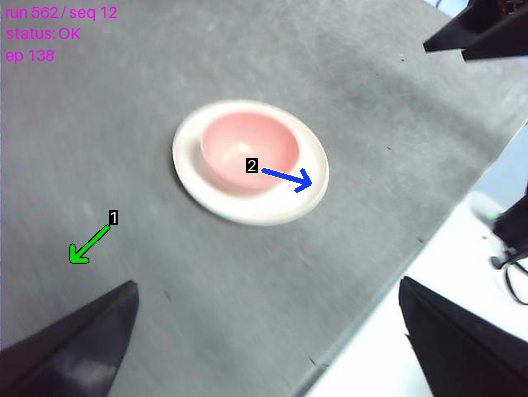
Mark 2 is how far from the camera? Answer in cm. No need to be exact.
50 centimeters
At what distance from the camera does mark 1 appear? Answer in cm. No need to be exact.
38 centimeters
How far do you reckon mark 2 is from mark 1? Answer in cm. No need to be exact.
29 centimeters
